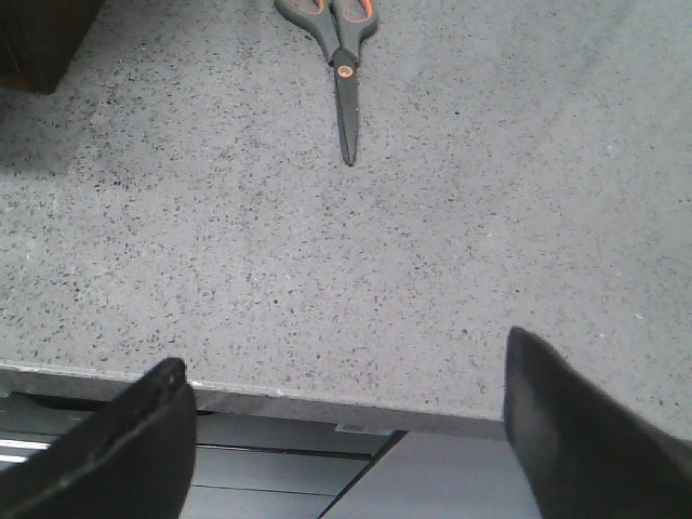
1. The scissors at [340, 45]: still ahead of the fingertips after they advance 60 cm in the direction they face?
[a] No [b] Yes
a
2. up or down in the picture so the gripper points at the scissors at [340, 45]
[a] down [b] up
b
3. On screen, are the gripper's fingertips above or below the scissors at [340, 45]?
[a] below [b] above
a
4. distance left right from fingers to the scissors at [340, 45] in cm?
Left 0.7 cm.
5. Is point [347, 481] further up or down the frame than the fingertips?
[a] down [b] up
a
